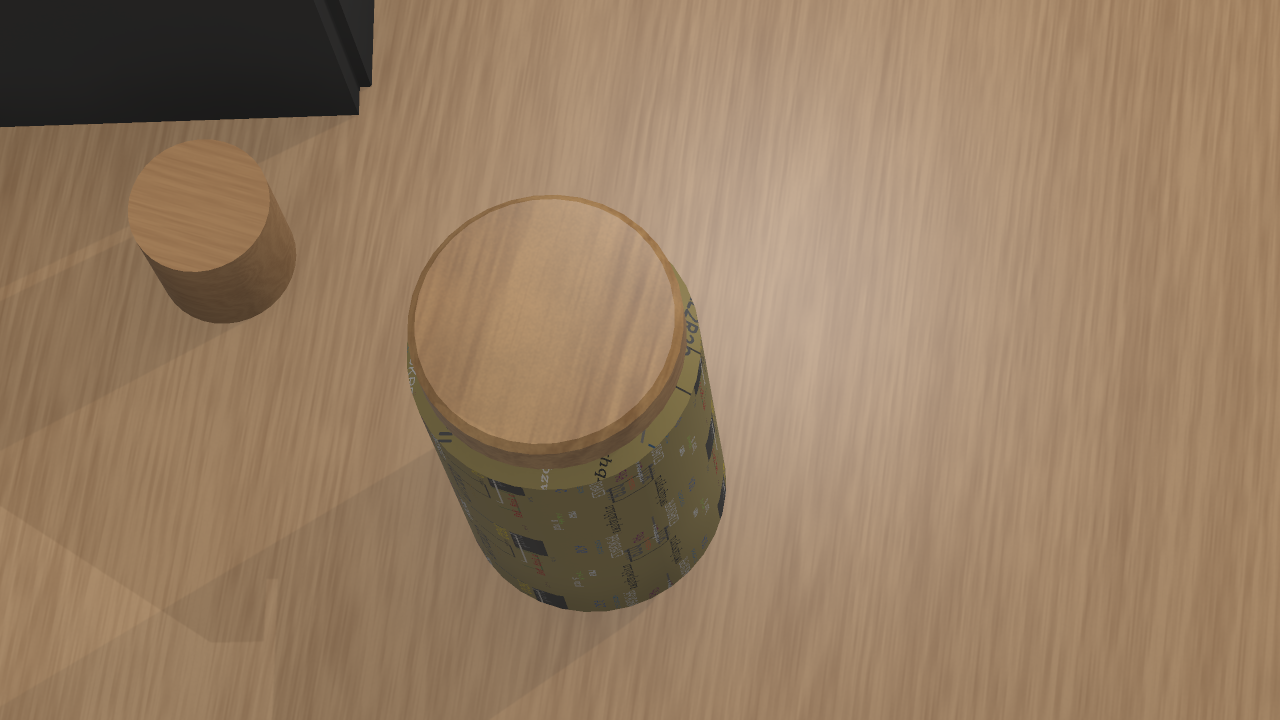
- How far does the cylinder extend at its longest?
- roughly 0.054m
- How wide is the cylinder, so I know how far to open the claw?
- roughly 0.039m
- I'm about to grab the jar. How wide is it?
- roughly 0.069m
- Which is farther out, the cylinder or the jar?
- the cylinder
